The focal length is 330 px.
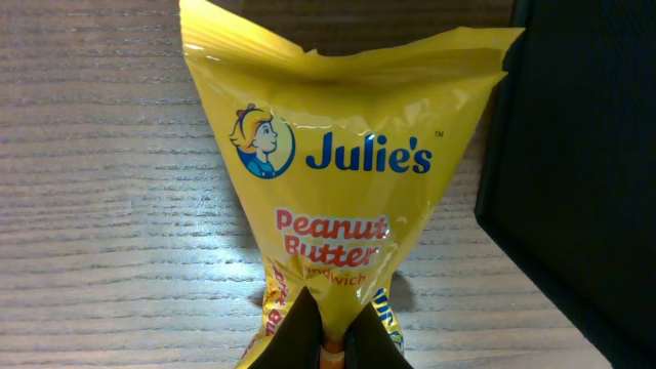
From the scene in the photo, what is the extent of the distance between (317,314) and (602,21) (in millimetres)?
87

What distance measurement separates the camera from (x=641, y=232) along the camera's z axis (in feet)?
0.20

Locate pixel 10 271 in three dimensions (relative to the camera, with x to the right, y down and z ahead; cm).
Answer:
(-10.4, 2.8, 10.7)

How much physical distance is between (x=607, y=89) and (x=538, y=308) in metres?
0.09

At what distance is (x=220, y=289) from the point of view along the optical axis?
11.3 cm

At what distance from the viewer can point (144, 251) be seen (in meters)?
0.11

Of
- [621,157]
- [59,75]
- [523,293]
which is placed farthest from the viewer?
[523,293]

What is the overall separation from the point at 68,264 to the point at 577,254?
14.6cm

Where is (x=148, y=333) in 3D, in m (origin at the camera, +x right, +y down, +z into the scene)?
(-0.065, 0.054, 0.118)

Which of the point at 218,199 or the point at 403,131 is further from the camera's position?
the point at 218,199

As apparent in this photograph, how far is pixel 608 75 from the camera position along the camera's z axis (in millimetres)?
67

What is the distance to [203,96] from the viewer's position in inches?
3.08

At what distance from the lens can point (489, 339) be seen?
127 mm

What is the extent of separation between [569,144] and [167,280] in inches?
4.83

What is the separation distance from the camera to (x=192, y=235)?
0.11m

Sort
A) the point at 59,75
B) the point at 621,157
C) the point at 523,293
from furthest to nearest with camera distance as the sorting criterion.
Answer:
the point at 523,293 → the point at 59,75 → the point at 621,157

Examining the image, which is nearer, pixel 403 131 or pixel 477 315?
pixel 403 131

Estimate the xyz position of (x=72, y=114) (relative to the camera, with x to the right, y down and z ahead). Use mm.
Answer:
(-72, -20, 92)

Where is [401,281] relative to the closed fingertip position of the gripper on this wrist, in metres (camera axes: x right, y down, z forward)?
(0.026, 0.000, 0.021)

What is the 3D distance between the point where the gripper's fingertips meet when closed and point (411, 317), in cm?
4.3

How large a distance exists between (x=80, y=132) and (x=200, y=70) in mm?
45

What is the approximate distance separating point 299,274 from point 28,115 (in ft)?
0.29

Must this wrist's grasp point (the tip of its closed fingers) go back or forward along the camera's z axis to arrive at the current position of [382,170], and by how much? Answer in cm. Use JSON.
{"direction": "back", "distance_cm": 2.3}

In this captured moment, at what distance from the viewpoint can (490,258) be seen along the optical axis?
11.5cm

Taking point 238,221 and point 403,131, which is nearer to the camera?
point 403,131

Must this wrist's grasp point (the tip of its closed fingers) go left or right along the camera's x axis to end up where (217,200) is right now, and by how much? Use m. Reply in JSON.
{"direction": "left", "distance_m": 0.034}

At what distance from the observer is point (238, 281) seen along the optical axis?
0.370 feet
